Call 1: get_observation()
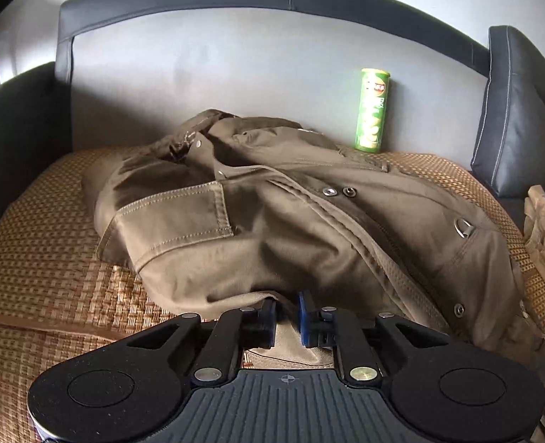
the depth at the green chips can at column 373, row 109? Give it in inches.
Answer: around 22.4 inches
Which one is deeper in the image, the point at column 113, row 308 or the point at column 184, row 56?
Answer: the point at column 184, row 56
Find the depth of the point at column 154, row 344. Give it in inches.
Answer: around 3.0 inches
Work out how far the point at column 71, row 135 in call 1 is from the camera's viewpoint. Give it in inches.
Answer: around 20.2 inches
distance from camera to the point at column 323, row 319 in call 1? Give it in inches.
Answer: around 4.0 inches
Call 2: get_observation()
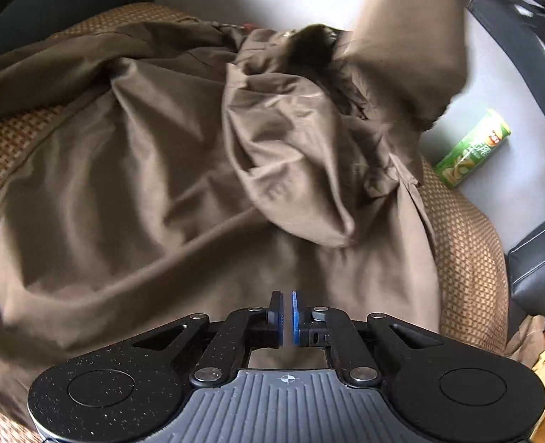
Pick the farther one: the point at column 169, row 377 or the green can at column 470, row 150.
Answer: the green can at column 470, row 150
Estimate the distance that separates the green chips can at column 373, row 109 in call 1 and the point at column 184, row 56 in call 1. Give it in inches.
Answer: around 17.9 inches
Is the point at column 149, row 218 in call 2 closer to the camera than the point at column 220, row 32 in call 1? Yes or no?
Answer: yes
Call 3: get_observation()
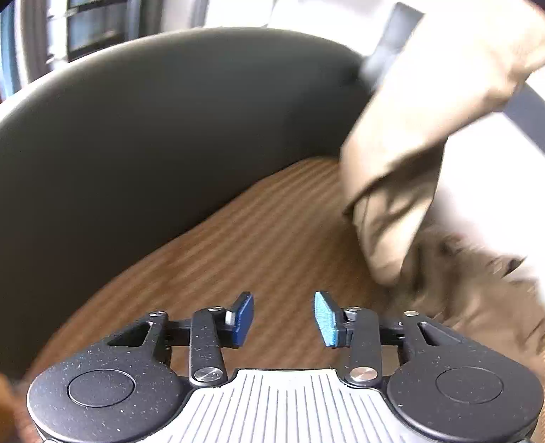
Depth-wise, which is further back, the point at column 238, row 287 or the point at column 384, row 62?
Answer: the point at column 384, row 62
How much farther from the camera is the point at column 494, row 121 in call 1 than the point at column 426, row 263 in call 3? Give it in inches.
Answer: 7.2 inches
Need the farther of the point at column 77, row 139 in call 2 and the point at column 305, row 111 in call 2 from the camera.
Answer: the point at column 305, row 111 in call 2
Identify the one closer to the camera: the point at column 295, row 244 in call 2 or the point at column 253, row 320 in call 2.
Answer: the point at column 253, row 320 in call 2
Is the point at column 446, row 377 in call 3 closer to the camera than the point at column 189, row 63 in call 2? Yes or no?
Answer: yes
